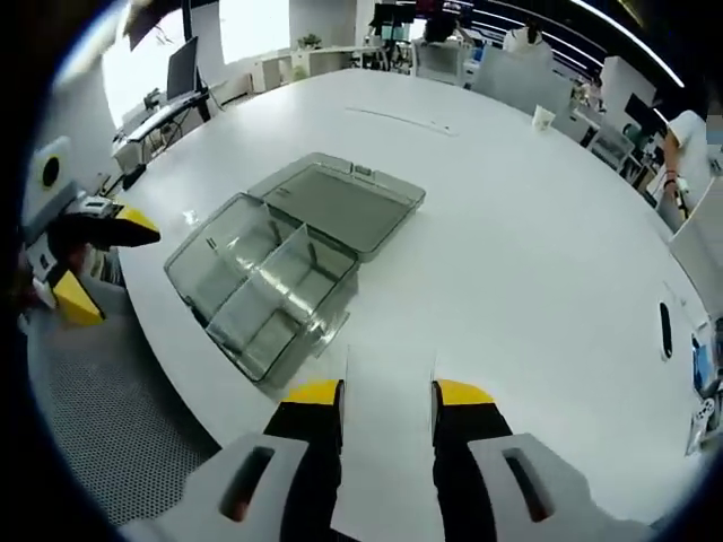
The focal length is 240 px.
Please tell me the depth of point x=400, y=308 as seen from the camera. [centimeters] 20.2cm
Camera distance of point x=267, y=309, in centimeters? 18.7cm
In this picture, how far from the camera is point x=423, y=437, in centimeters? 14.3cm
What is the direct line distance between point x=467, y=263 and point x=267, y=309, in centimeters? 19.5cm
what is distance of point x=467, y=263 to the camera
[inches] 9.1in
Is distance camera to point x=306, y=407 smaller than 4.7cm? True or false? false
